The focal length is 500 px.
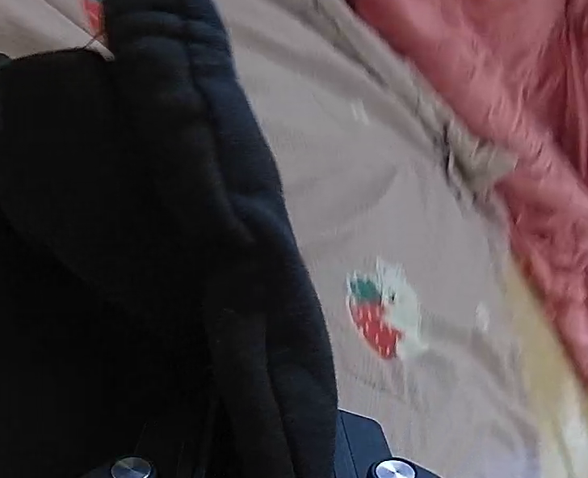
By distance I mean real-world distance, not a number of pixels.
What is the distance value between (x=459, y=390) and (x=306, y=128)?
286mm

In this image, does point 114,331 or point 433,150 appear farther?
point 433,150

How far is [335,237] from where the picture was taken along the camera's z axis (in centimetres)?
38.4

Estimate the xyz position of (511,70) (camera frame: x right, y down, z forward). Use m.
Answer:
(0.344, -0.264, 0.700)

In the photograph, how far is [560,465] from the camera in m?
0.670

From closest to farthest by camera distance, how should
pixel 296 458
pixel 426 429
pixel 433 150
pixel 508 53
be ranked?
pixel 296 458 < pixel 426 429 < pixel 433 150 < pixel 508 53

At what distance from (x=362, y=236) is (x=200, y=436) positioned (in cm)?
33.6

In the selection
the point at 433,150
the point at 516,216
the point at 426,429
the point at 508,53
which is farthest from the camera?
the point at 516,216

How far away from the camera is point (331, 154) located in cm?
42.5

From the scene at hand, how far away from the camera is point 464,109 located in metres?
0.604

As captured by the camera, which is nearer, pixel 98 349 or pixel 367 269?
pixel 98 349

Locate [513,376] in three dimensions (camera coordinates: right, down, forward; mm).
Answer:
(276, 167, 563)

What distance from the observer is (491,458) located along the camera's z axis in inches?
18.44

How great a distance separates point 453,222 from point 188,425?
1.785 feet

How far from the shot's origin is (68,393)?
17.2cm

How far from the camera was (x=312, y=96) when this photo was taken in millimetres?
434

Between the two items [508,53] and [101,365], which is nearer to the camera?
[101,365]

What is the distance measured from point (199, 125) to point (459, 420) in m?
0.438

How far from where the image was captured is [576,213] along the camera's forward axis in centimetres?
78.5

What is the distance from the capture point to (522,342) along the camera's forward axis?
67.0cm

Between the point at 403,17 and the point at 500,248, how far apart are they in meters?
0.356

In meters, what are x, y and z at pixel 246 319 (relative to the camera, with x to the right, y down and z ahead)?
(-0.008, 0.014, 0.084)

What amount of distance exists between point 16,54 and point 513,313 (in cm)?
66.3
